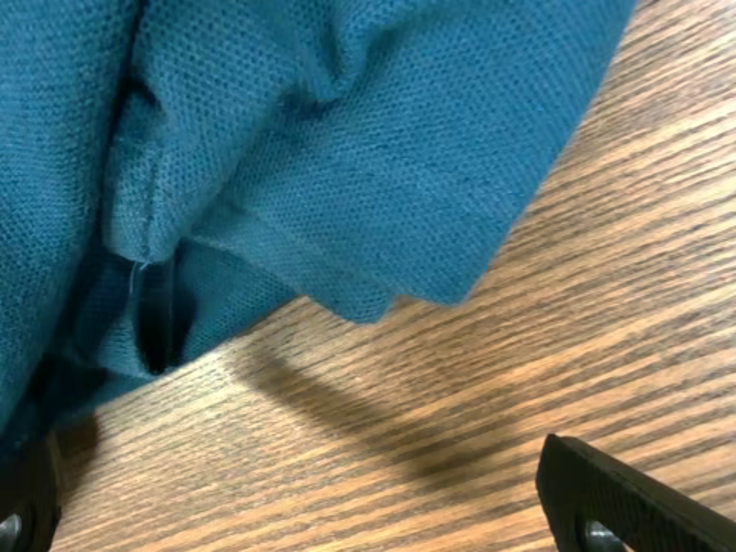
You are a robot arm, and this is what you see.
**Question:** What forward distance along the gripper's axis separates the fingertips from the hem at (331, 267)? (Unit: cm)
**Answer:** about 1.1 cm

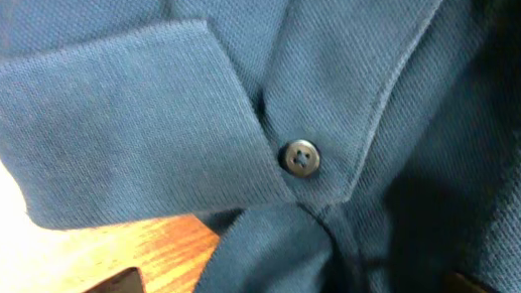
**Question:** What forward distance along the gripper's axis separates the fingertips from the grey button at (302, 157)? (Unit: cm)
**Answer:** about 1.9 cm

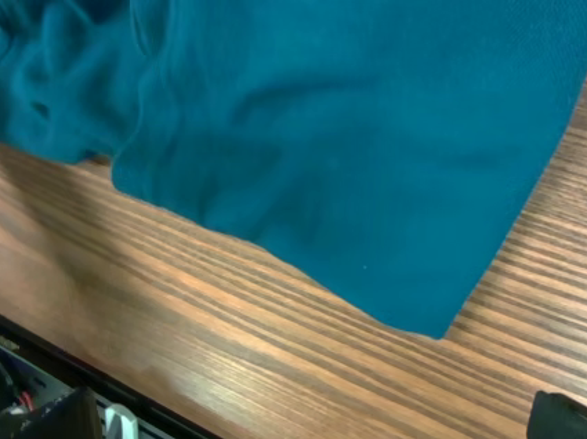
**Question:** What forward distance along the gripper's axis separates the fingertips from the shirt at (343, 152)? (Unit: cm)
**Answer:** about 13.6 cm

